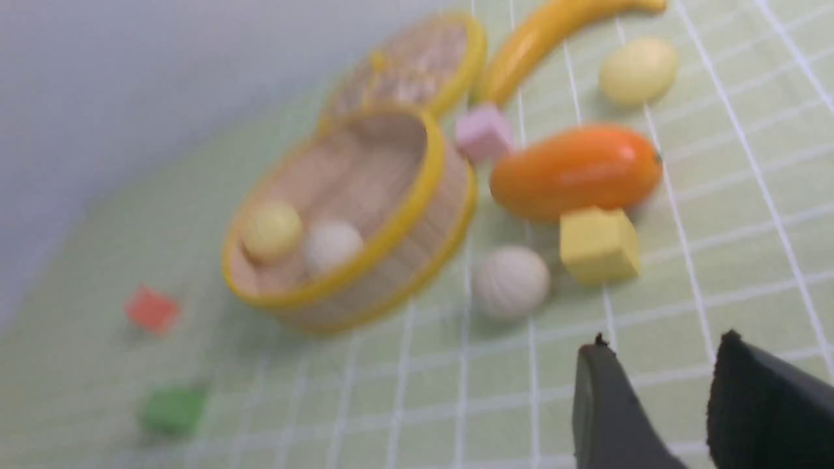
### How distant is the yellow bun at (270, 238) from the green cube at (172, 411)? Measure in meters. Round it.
The distance is about 0.16 m.

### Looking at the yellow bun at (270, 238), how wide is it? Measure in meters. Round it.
About 0.06 m across.

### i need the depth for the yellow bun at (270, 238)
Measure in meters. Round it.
The depth is 0.52 m.

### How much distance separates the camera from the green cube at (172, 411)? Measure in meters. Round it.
The camera is 0.48 m from the green cube at (172, 411).

